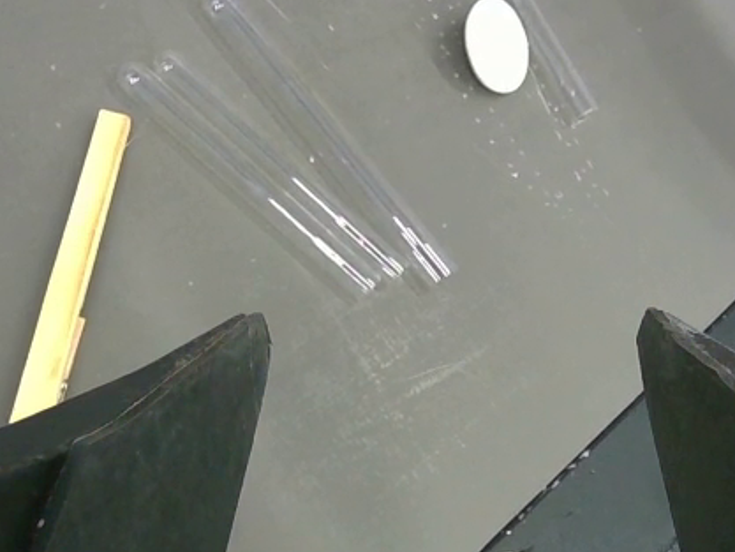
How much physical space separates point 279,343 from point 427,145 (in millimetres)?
130

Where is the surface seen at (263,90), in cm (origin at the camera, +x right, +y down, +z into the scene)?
(-5.0, -9.0, 33.8)

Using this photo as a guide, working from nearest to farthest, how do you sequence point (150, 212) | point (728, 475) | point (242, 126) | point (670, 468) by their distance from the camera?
point (728, 475) → point (670, 468) → point (150, 212) → point (242, 126)

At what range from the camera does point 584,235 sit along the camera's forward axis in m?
0.371

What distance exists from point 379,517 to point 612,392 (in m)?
0.138

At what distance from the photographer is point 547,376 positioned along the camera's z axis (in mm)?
340

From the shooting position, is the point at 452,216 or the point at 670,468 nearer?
the point at 670,468

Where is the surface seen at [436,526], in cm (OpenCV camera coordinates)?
(3.0, 10.9, 30.4)

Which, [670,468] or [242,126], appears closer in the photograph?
[670,468]

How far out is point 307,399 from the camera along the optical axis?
303 millimetres

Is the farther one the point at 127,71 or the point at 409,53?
the point at 409,53

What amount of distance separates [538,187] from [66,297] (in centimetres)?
23.6

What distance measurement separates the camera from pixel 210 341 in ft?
0.418

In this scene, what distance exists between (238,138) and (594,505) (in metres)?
0.243

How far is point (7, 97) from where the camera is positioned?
0.301 metres

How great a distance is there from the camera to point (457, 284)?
33.9 cm

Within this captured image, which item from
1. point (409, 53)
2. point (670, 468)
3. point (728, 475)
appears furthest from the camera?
point (409, 53)

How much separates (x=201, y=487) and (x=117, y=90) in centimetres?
24.6

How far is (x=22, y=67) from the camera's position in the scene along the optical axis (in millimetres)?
306

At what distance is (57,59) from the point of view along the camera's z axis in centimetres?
31.2

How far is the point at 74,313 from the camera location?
27.5 cm

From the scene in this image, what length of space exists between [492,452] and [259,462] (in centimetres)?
10.6

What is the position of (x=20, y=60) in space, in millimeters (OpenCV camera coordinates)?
(-148, -93, 307)
